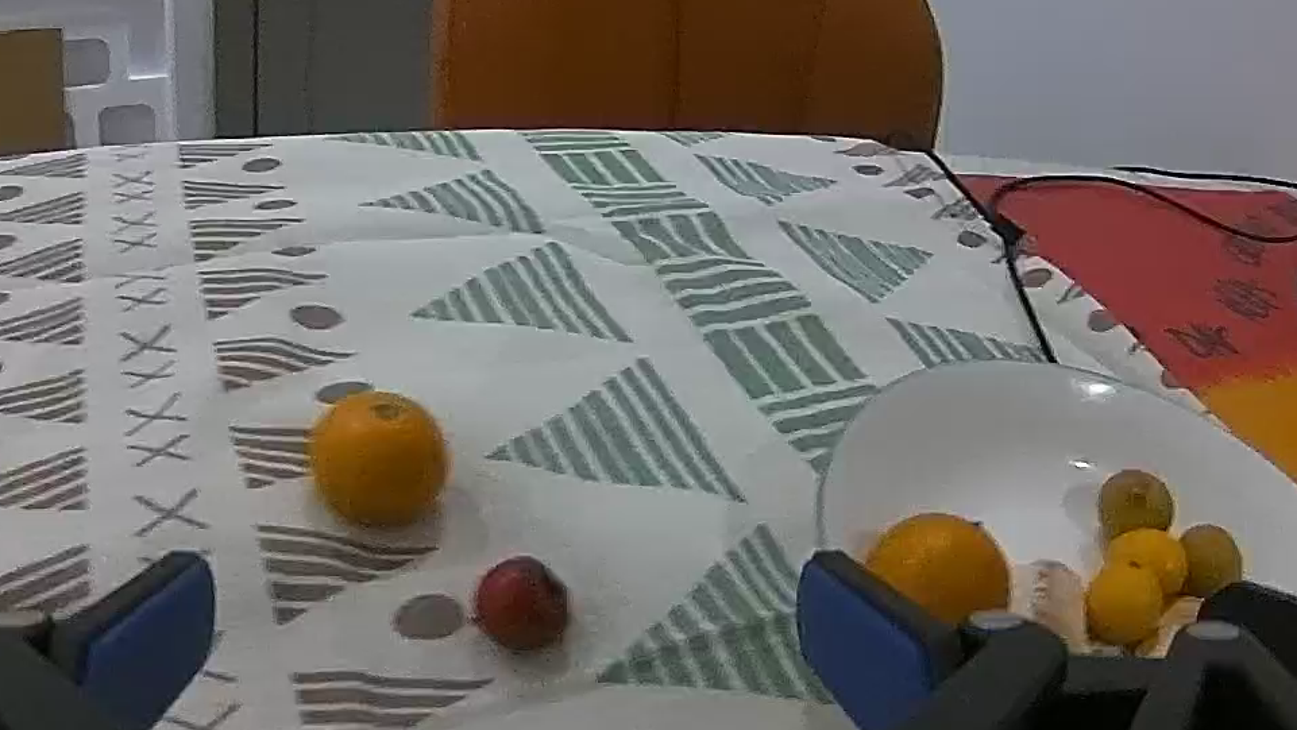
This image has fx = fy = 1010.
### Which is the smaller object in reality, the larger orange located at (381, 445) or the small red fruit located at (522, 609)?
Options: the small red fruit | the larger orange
the small red fruit

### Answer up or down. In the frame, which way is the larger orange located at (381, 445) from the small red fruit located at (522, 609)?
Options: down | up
up

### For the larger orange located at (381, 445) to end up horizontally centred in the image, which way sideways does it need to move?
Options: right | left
right

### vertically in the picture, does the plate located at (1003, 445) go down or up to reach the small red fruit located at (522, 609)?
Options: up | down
down

